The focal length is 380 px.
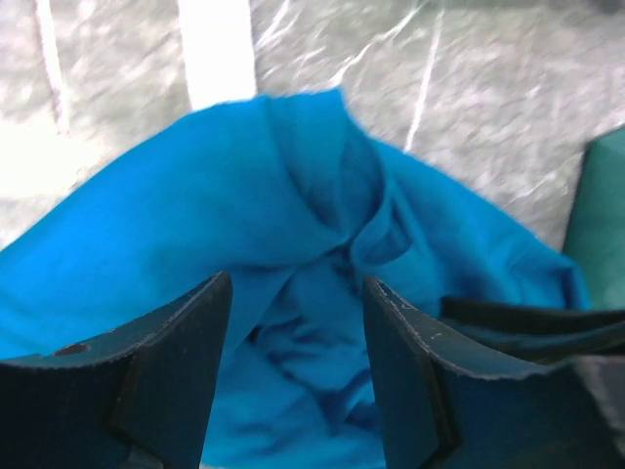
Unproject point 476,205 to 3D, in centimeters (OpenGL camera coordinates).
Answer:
(10.4, 2.0, -23.9)

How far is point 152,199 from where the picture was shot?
0.14 m

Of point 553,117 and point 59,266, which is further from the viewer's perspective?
point 553,117

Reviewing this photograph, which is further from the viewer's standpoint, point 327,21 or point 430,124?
point 430,124

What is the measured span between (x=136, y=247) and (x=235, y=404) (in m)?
0.09

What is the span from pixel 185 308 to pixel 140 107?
12.2 cm

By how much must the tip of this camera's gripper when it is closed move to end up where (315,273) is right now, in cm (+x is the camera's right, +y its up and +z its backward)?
(0.8, 0.0, -3.7)

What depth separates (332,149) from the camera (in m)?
0.17

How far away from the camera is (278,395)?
20.1cm

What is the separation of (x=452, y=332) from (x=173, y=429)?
70 millimetres

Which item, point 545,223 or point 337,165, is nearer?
point 337,165

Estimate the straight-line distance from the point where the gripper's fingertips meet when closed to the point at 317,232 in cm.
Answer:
2.8

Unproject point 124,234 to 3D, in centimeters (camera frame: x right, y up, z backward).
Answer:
(-7.0, 0.1, -14.3)

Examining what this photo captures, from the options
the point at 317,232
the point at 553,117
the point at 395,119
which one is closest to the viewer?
the point at 317,232

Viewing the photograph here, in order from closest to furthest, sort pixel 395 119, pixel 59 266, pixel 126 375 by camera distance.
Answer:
pixel 126 375
pixel 59 266
pixel 395 119

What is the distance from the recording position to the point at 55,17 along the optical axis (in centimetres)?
16.4

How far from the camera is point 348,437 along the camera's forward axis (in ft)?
0.72

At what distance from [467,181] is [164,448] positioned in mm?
242

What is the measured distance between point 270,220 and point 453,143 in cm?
15.8

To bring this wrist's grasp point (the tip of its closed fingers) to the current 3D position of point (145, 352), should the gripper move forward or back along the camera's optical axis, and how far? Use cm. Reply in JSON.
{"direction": "back", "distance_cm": 7.5}

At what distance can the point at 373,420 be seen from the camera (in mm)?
234

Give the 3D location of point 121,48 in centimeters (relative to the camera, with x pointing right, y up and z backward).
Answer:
(-8.8, 8.7, -17.5)

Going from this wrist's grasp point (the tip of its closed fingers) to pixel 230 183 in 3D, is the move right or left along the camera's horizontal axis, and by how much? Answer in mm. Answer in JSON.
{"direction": "left", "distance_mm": 26}

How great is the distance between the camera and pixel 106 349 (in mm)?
74

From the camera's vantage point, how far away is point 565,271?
248mm

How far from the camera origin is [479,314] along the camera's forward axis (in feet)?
0.66

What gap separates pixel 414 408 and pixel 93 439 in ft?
0.19
